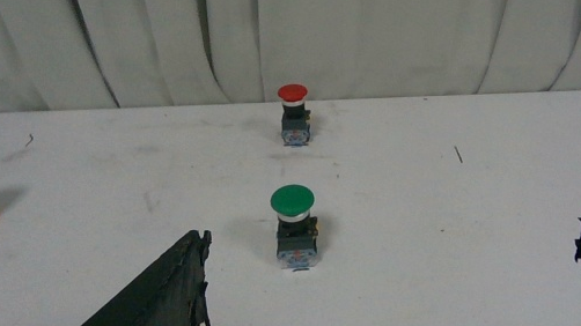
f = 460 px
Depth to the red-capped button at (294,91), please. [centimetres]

58.1cm

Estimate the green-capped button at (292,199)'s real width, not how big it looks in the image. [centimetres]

3.6cm

